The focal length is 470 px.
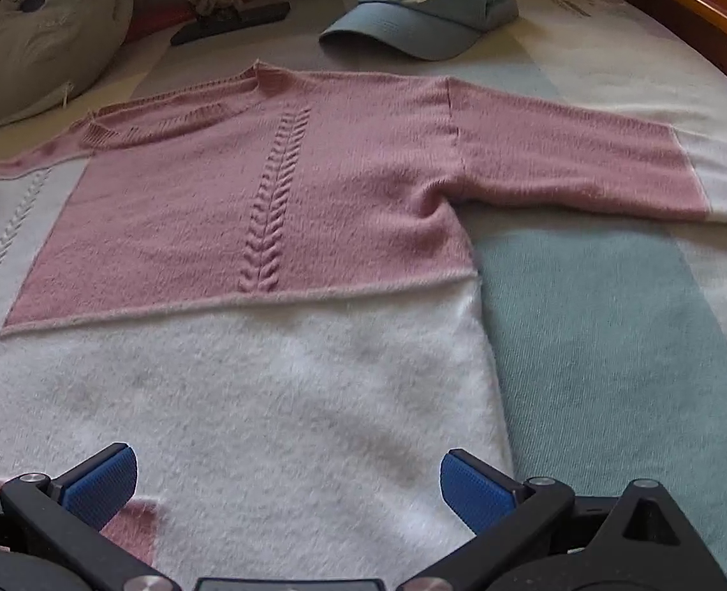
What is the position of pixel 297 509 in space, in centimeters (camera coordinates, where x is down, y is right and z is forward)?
(8.2, -2.4, 16.9)

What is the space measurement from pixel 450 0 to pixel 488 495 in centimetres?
49.0

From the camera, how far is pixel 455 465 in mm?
125

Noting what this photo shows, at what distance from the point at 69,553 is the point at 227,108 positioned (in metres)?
0.38

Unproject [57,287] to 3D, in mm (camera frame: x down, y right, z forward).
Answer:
(-9, -191, 255)

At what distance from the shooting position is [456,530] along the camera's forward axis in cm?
15.8

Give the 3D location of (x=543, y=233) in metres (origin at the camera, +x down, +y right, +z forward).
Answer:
(-0.036, 0.102, 0.253)

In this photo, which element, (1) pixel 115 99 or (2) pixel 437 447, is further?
(1) pixel 115 99

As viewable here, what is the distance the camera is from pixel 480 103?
341mm

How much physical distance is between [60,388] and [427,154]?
0.832ft

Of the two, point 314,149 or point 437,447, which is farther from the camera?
point 314,149

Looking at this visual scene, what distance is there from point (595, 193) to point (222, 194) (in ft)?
0.76

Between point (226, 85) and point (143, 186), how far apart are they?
146 millimetres

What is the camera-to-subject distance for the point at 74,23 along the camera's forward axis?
0.46 metres

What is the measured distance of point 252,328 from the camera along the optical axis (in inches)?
8.87

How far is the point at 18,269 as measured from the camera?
0.908ft

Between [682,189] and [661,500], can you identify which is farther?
[682,189]

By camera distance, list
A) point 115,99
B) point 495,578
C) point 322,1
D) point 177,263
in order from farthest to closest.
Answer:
point 322,1 → point 115,99 → point 177,263 → point 495,578

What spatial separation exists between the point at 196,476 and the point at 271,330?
3.07 inches

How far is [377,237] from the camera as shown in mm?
251

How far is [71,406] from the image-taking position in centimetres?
20.1

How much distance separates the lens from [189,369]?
21.2 centimetres

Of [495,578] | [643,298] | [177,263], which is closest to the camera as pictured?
[495,578]
